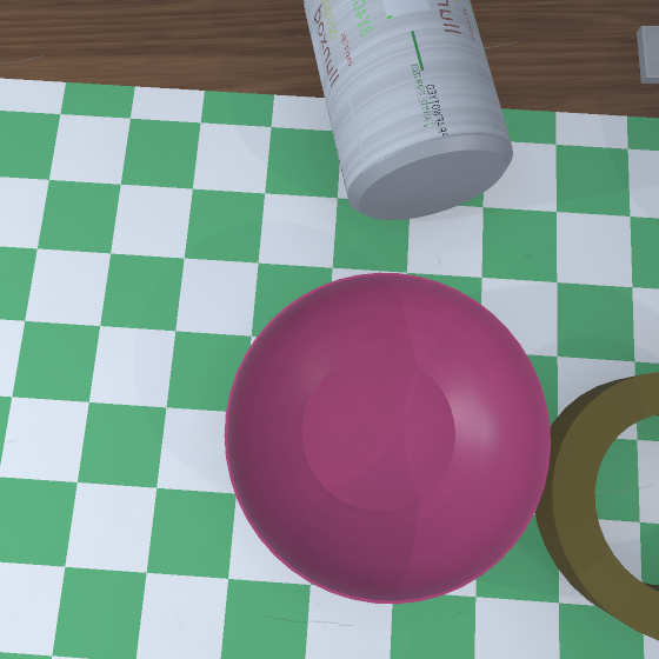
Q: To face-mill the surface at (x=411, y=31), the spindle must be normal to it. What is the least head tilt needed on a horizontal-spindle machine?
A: roughly 88 degrees
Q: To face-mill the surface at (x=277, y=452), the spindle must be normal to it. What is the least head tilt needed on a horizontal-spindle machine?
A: roughly 50 degrees
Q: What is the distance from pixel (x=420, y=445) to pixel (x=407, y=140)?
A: roughly 13.4cm
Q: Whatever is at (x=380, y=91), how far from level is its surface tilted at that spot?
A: roughly 31 degrees
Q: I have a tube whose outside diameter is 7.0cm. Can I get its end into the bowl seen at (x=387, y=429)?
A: yes
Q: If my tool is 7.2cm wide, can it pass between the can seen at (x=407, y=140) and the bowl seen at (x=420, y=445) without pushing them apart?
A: no
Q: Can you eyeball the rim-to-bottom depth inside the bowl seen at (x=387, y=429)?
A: roughly 4.2cm
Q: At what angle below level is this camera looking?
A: roughly 79 degrees
